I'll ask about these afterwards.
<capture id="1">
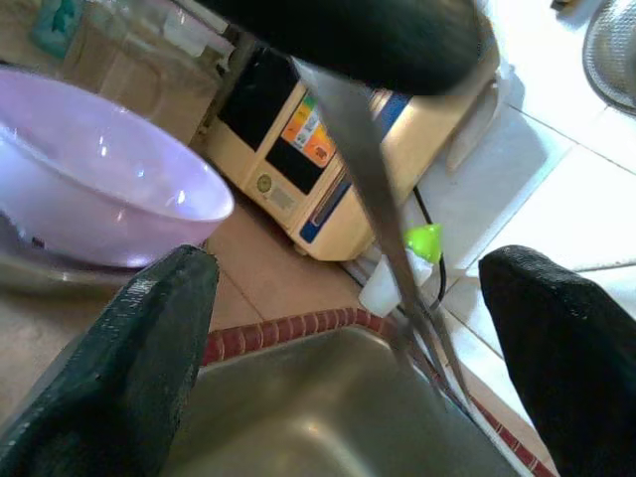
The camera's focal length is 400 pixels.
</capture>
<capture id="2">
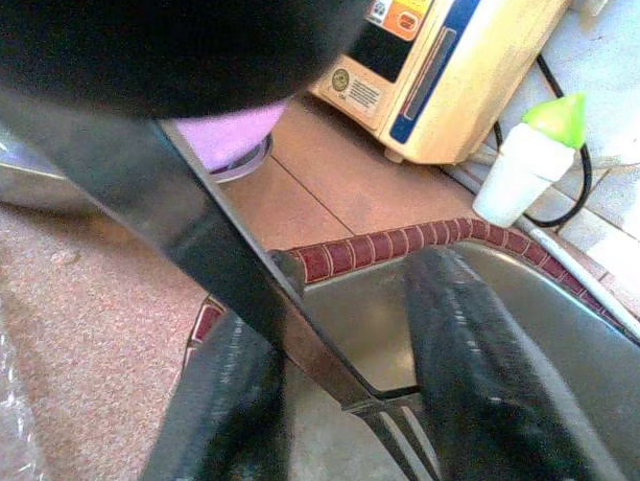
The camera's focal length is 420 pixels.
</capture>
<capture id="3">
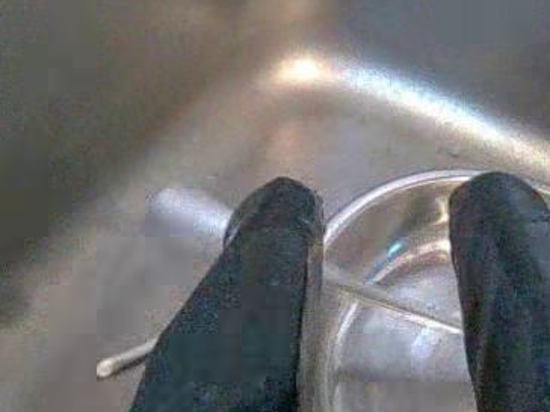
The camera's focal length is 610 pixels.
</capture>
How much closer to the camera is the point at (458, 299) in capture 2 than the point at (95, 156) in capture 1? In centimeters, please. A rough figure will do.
19 centimetres.
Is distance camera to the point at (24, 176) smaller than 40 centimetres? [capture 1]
Yes.
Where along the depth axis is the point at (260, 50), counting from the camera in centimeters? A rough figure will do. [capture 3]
About 32 centimetres.
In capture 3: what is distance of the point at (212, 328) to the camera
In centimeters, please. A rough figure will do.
About 7 centimetres.
